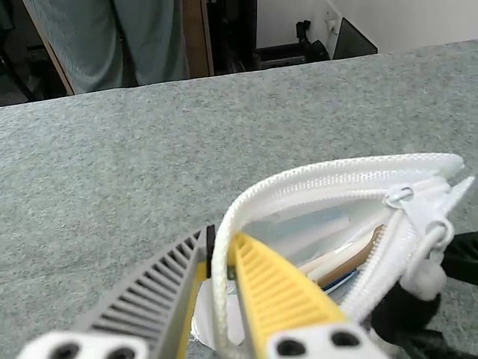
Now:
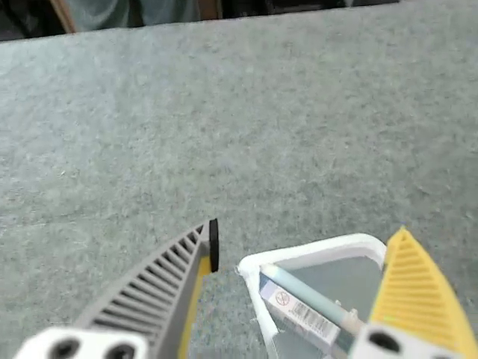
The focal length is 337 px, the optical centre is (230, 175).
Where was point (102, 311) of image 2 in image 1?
on the gripper
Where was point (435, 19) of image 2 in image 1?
[406, 67]
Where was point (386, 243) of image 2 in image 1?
hidden
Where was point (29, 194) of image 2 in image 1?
[30, 247]
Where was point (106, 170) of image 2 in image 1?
[105, 220]
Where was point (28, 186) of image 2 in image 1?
[29, 240]
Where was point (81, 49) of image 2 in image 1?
[81, 109]
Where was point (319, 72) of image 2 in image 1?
[303, 120]
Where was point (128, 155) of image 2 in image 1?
[126, 205]
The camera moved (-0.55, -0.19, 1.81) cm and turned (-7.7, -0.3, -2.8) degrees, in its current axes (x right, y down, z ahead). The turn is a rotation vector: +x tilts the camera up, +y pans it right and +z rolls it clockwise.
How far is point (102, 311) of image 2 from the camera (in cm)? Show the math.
Match in image 1: it moves with the camera, so can't triangulate
Depth ≈ 8.7 cm
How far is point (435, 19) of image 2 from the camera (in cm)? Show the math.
Match in image 1: (406, 67)
Lens distortion: small
Corrected for the turn = (406, 67) rotated by (7.7, 0.3, 2.8) degrees = (424, 24)
Parallax in x = 424 − 435 = -11 px
Pixels from centre = 424 − 230 = 194 px
Depth = (focal length × move right − pixels from centre × move ahead) / parallax = (337 × (-0.55) − 194 × 1.81) / (-11) = (-185.35 − 351.14) / (-11) = -536.49 / (-11) = 48.8 cm
